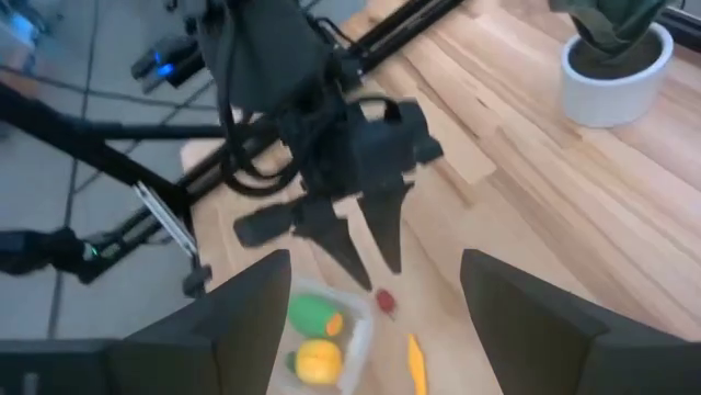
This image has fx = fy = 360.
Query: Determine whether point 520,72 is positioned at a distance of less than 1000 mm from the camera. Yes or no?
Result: yes
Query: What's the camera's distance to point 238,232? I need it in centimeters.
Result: 23.8 cm
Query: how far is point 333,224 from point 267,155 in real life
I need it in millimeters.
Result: 437 mm
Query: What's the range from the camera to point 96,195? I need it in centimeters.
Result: 263.0 cm
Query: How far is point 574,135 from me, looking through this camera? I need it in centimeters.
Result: 43.0 cm
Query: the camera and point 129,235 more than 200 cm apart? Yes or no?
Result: no
